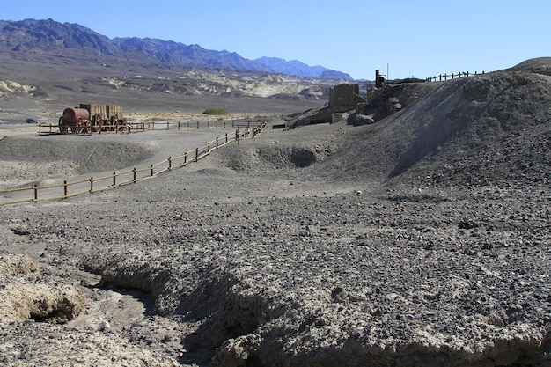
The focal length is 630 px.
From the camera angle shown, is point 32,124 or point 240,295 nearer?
point 240,295

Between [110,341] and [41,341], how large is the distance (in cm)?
89

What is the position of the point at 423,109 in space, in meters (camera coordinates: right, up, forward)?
(7.07, 3.52, 29.95)

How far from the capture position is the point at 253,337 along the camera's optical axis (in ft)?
28.0

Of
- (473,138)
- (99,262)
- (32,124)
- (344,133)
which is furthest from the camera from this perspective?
(32,124)

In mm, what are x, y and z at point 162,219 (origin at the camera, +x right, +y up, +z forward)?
(-3234, -1032, 17969)

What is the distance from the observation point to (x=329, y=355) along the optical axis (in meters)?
7.66

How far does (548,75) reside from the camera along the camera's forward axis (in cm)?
2856

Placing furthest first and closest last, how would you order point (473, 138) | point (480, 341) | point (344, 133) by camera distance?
point (344, 133) > point (473, 138) > point (480, 341)

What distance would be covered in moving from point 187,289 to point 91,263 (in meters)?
3.70

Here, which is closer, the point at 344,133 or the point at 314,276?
the point at 314,276

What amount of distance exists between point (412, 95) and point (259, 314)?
1193 inches

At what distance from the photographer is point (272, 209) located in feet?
61.4

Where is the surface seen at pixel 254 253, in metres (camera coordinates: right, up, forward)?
(-0.40, -1.36, 12.28)

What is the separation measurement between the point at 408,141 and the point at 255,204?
950 centimetres

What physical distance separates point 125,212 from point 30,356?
40.4ft

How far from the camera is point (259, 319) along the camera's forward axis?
9.21m

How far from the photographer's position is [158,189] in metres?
25.2

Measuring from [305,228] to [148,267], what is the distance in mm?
4215

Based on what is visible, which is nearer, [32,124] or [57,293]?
[57,293]

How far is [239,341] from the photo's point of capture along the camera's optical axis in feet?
28.0

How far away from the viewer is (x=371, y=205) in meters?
18.0

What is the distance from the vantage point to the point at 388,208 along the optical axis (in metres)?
17.5
